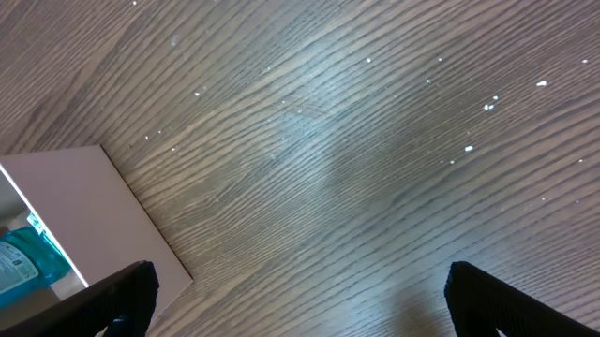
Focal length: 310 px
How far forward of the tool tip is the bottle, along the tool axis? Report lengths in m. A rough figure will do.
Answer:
about 0.18 meters
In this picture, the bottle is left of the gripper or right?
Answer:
left
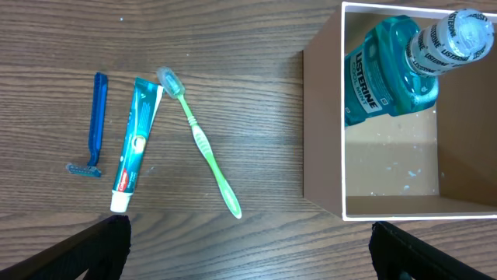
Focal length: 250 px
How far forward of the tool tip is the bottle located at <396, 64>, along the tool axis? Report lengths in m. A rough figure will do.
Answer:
about 0.12 meters
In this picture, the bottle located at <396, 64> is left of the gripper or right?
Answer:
right
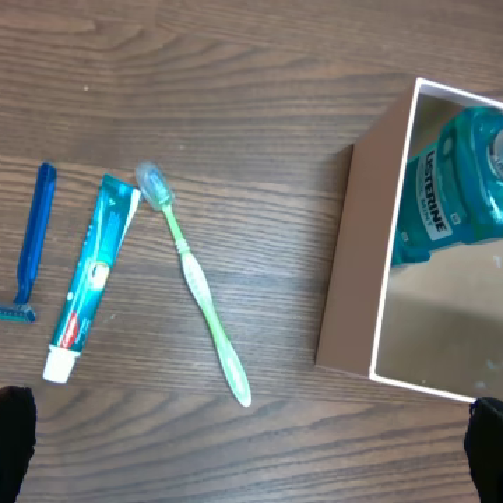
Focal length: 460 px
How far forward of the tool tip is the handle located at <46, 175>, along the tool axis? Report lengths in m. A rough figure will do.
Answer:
about 0.24 meters
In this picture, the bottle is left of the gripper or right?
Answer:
right
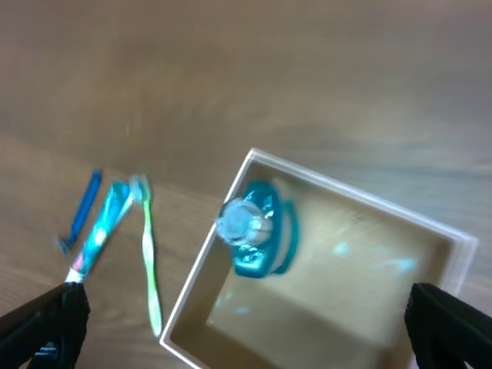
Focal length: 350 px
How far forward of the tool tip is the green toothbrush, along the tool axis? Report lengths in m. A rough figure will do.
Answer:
about 0.34 meters
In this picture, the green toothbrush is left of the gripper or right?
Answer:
left
